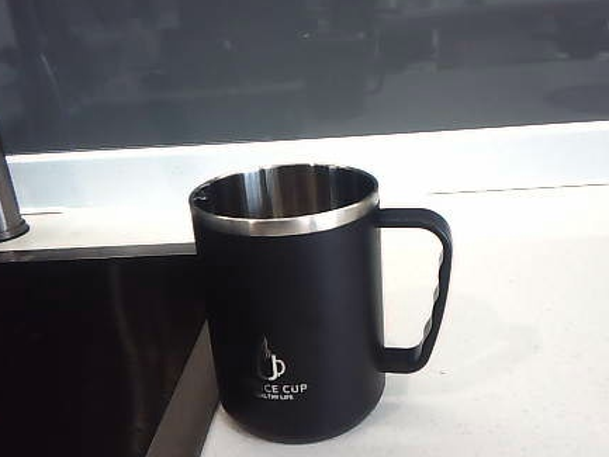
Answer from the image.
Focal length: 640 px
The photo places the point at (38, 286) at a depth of 51.0 centimeters.
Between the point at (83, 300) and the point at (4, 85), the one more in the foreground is the point at (83, 300).
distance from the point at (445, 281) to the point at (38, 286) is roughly 35.7 centimeters
